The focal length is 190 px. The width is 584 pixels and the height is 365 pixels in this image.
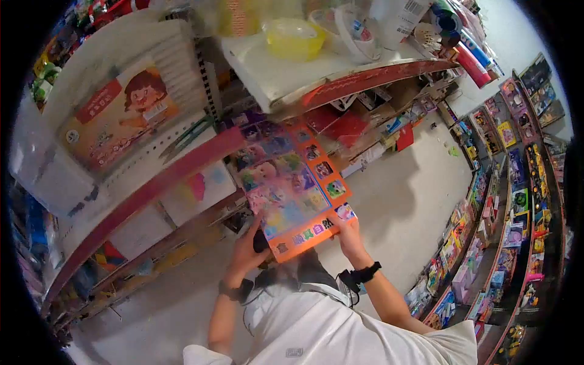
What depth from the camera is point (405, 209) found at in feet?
5.701

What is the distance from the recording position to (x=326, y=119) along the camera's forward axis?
60.5 centimetres

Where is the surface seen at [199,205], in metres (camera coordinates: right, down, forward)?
(-0.262, 0.062, 0.470)

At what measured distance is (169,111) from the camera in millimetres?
215

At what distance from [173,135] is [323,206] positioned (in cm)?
37.8

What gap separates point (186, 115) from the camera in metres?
0.240

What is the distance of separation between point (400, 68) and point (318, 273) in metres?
0.916

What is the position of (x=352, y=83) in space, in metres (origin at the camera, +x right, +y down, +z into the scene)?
(0.066, -0.112, 0.181)

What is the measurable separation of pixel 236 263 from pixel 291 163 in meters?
0.298

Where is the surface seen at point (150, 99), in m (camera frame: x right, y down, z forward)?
(-0.191, -0.111, 0.174)

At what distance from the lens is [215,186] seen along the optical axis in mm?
475

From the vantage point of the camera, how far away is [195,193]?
448 mm

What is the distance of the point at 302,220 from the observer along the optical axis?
461mm

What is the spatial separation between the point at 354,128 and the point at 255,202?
0.421m

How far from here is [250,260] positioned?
0.415m

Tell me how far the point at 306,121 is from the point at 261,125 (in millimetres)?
141

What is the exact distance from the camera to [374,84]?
0.640 feet

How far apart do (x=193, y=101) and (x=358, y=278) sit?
19.01 inches
